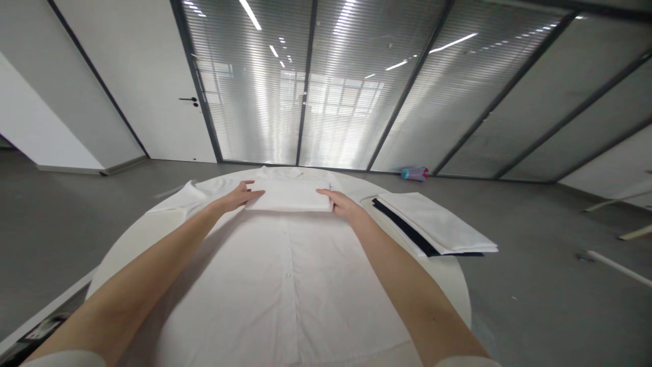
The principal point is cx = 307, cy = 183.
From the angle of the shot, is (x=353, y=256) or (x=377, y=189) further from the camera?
(x=377, y=189)

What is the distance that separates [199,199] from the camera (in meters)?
0.511

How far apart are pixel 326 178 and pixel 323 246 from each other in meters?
0.378

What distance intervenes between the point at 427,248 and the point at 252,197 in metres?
0.440

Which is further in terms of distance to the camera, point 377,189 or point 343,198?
point 377,189

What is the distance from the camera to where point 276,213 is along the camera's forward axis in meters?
0.470

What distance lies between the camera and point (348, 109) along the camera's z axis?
20.240 ft

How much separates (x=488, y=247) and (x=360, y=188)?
14.74 inches

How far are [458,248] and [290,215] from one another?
38.1 centimetres

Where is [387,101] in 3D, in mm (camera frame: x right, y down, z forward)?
(2272, -3100, 4576)

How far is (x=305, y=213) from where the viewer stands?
1.607 ft

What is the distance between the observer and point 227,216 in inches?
17.55

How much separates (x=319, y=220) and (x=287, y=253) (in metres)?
0.149

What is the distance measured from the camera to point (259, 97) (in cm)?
318.5

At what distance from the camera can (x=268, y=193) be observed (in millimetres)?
448

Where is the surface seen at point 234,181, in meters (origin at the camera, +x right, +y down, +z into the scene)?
(-0.279, -0.011, 0.622)

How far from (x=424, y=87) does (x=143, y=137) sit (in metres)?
3.950

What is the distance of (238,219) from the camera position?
1.434 feet

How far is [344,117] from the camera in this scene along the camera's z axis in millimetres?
6222

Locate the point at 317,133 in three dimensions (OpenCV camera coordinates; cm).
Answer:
(40.4, -252.9, 609.9)
